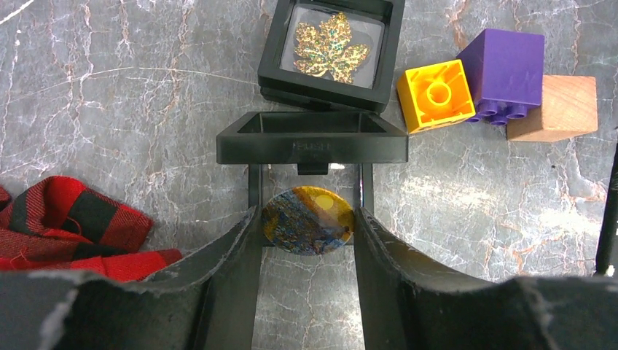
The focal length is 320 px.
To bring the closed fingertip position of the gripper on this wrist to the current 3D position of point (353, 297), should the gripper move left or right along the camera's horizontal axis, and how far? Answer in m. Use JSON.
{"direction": "right", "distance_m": 0.025}

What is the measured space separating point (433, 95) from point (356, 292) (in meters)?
0.120

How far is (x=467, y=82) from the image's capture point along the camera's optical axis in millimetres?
175

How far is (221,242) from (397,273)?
2.20 inches

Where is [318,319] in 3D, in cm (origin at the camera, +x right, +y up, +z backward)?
(0.3, -8.2, -17.9)

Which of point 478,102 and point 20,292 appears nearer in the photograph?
point 20,292

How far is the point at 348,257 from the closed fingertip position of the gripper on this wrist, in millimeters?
49

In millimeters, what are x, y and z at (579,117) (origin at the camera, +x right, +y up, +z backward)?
(138, 31, -162)

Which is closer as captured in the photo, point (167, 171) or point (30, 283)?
point (30, 283)

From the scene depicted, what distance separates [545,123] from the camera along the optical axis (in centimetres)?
16.1

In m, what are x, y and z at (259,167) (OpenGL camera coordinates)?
(-0.031, 0.005, -0.180)

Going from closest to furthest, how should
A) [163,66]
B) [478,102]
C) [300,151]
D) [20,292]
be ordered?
1. [20,292]
2. [300,151]
3. [478,102]
4. [163,66]

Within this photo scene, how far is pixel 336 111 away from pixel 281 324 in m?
0.124

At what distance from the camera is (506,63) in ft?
0.529

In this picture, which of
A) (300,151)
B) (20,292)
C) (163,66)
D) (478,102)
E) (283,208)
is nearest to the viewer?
(20,292)

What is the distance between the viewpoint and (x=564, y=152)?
0.191 meters

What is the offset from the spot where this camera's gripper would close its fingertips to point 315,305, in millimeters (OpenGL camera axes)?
(3, -55, -30)

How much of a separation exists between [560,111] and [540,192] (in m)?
0.052

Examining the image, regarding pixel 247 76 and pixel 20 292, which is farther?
pixel 247 76

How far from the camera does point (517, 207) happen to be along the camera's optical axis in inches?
7.39

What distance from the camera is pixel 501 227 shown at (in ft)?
0.611

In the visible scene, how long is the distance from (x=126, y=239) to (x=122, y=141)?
57mm

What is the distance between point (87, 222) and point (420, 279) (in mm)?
180

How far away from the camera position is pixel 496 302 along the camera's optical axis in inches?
1.49

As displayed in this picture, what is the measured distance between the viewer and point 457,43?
7.67 inches

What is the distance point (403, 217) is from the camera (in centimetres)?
18.5

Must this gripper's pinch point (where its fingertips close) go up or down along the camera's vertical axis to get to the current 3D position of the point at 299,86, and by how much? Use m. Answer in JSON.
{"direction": "up", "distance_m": 0.064}
